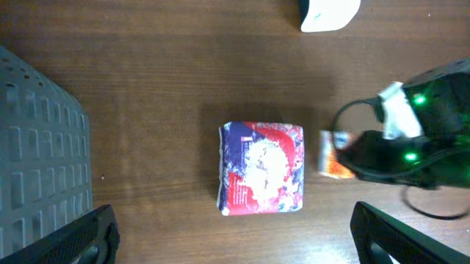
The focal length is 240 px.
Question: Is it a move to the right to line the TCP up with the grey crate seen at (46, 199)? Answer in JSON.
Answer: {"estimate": false}

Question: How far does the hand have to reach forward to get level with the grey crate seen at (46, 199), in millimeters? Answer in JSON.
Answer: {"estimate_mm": 105}

